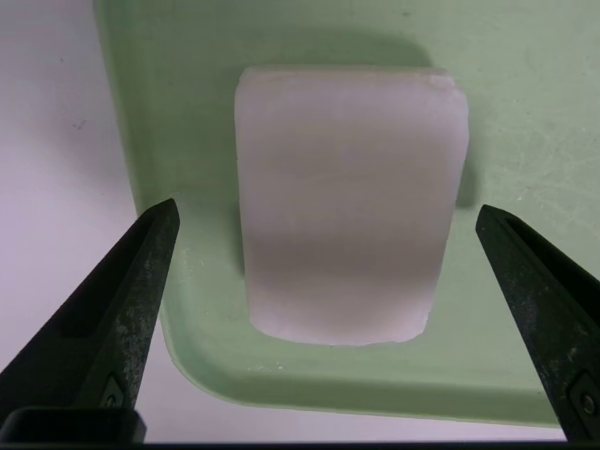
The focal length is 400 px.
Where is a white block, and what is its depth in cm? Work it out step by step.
Pixel: (345, 200)
Edge pixels: (239, 205), (455, 205)
Apparent span = 455 − 239 = 216 px
Physical span ≈ 5.9 cm
Depth = focal length × physical span / apparent span = 400 × 5.9 / 216 = 10.9 cm
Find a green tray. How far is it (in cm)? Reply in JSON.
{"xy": [584, 125], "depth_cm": 12.0}
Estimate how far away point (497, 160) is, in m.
0.13
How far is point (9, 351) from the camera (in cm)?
19.4
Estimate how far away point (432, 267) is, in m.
0.12
